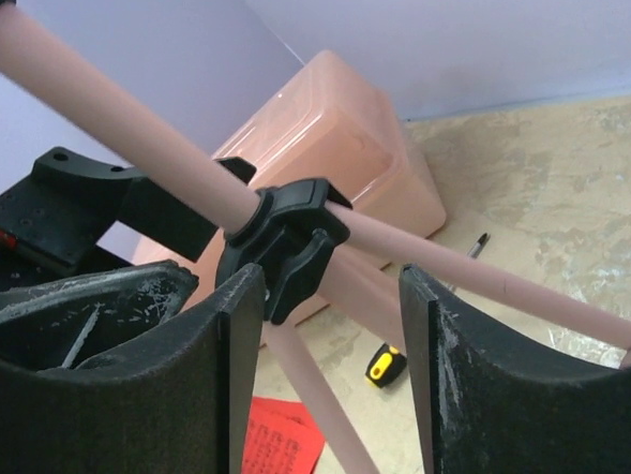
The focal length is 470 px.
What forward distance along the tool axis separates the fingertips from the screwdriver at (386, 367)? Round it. 10 centimeters
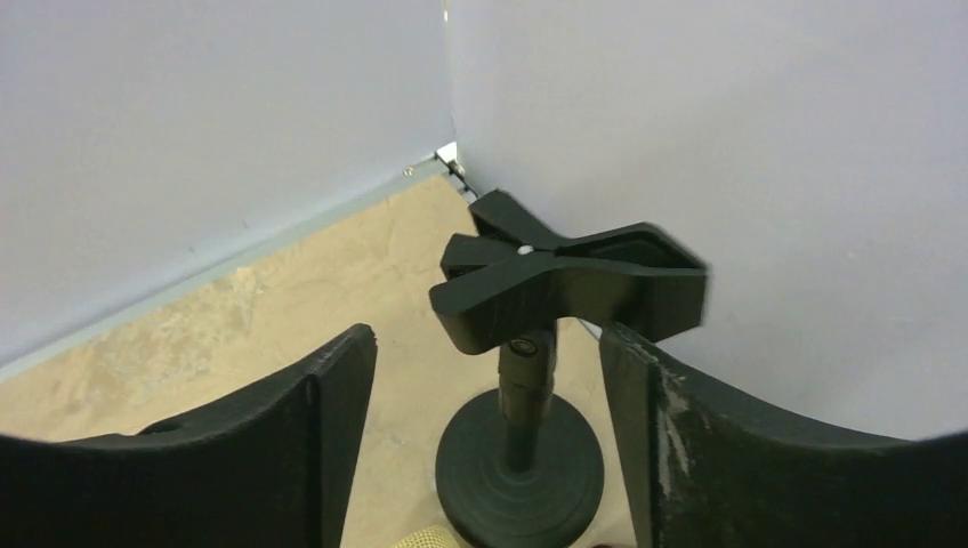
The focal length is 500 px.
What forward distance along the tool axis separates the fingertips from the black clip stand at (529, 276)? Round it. 1 centimeter
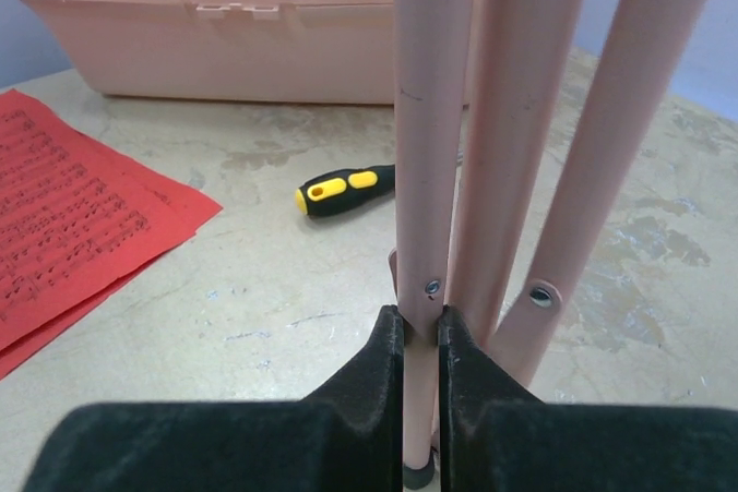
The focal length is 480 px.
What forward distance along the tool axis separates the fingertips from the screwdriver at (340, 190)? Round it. 18 centimeters
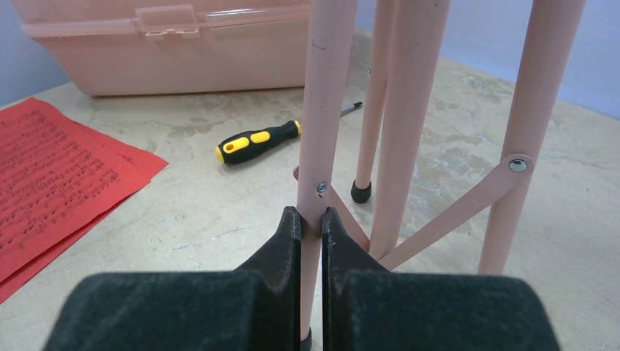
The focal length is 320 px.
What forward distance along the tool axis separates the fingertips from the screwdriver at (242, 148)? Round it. 16 centimeters
